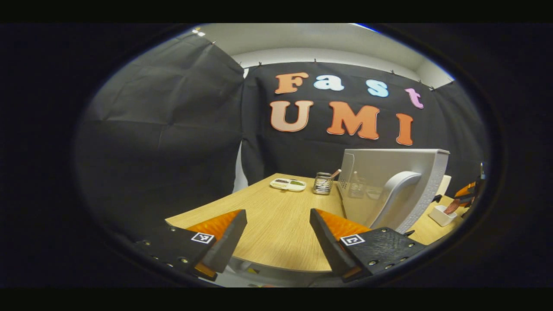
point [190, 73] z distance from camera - 22.7 inches
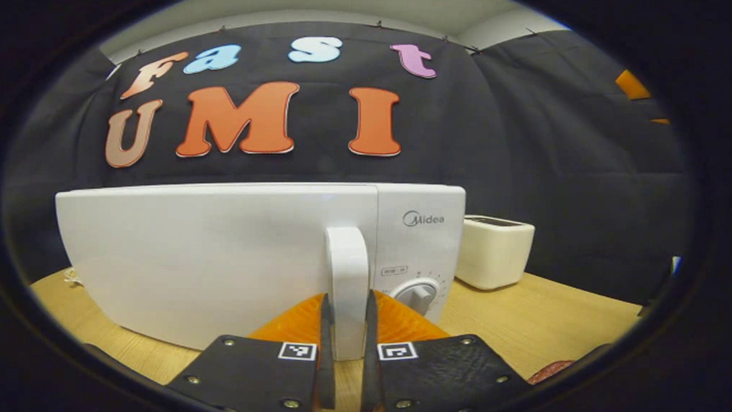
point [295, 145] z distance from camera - 22.7 inches
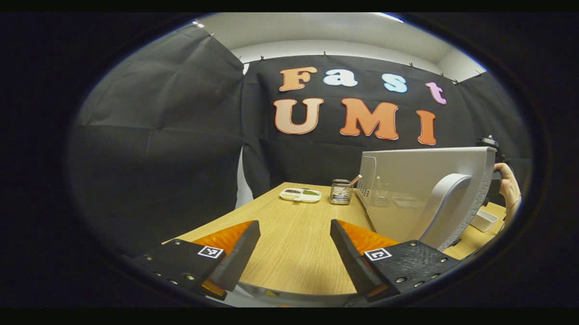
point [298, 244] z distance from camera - 11.3 inches
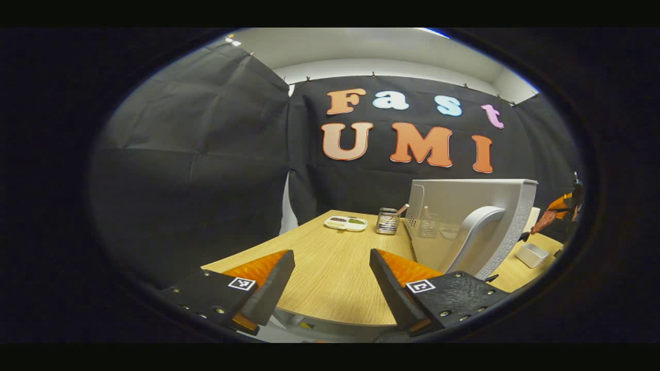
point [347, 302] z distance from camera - 8.3 inches
